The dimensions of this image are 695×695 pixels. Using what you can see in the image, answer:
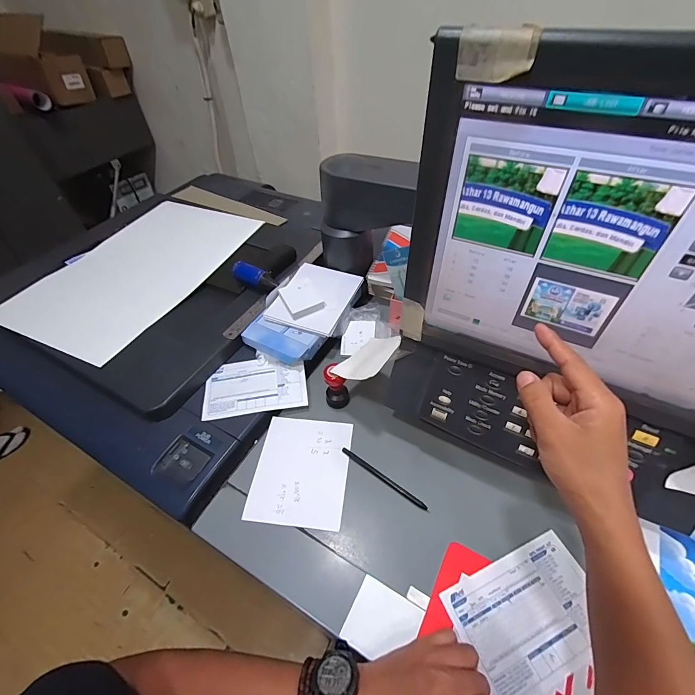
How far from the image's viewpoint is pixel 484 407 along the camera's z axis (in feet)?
1.381

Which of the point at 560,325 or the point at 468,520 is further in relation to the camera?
the point at 468,520

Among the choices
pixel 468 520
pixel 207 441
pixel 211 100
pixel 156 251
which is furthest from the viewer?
pixel 211 100

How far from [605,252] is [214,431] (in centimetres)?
51.2

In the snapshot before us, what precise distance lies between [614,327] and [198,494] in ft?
1.672

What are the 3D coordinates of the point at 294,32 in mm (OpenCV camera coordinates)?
(-161, -951, 1061)

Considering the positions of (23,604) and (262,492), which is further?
(23,604)

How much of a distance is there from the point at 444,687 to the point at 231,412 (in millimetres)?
402

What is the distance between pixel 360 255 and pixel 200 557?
4.216 ft

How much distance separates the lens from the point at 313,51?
1.077m

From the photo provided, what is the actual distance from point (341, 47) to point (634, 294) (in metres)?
1.312

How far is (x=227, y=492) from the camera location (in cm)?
47.9

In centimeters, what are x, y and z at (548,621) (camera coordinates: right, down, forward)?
(21.4, 29.2, 37.5)

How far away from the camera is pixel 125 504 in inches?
58.84

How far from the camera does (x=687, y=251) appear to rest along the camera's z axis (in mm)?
252

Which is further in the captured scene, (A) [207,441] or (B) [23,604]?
(B) [23,604]

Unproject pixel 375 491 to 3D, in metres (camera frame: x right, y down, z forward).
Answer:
(0.037, 0.193, 0.471)

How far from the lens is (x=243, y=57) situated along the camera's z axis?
1198 millimetres

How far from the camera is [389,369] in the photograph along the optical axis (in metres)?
0.476

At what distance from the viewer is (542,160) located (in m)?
0.260

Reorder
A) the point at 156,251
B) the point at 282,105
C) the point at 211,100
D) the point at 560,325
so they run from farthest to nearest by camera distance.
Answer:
1. the point at 211,100
2. the point at 282,105
3. the point at 156,251
4. the point at 560,325

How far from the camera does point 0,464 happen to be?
167.2 centimetres

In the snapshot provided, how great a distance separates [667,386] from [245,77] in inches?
58.37
